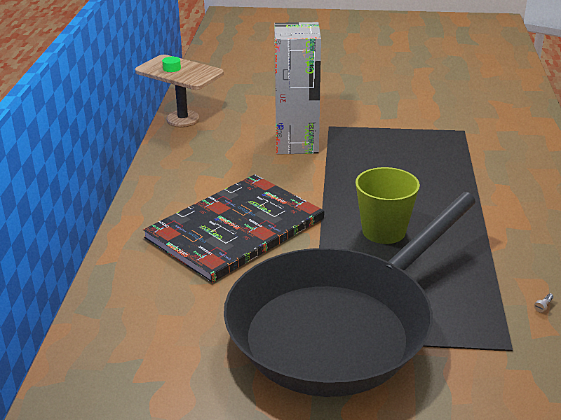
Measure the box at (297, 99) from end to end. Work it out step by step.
Physical size ≈ 21.0 cm
Endpoints: (297, 22), (297, 153)
Size in pixels = 153 - 22 = 131 px
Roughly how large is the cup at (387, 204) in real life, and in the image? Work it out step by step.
Physical size ≈ 10.7 cm
Endpoints: (387, 167), (387, 243)
Size in pixels = 243 - 167 = 76 px
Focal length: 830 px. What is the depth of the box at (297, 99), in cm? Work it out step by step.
Distance from the camera = focal length × physical size / size in pixels = 830 × 21.0 / 131 = 133.1 cm
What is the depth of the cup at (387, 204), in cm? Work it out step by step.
Distance from the camera = focal length × physical size / size in pixels = 830 × 10.7 / 76 = 116.9 cm
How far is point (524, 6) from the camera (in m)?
1.91
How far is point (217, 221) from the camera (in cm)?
116.5
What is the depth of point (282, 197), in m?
1.22
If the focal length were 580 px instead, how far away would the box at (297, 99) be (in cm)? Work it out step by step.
Distance from the camera = focal length × physical size / size in pixels = 580 × 21.0 / 131 = 93.0 cm
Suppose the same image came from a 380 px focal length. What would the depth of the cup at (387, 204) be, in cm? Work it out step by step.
Distance from the camera = focal length × physical size / size in pixels = 380 × 10.7 / 76 = 53.5 cm
